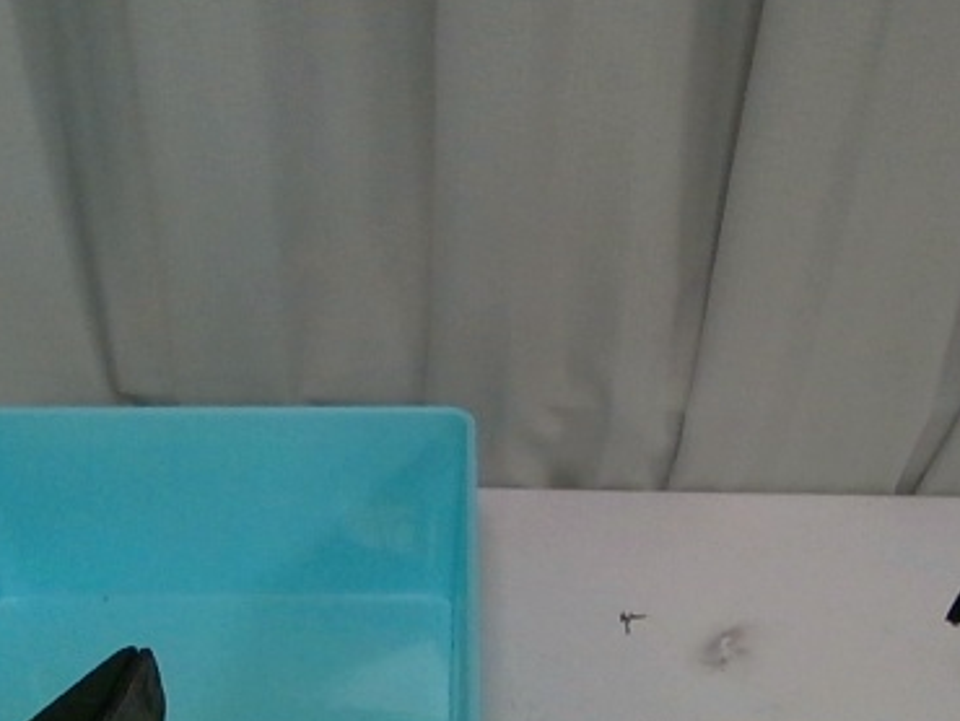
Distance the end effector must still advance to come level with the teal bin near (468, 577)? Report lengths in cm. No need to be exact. 22 centimetres
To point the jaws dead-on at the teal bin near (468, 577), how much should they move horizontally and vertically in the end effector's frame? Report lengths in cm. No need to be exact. 1 centimetre left and 16 centimetres down
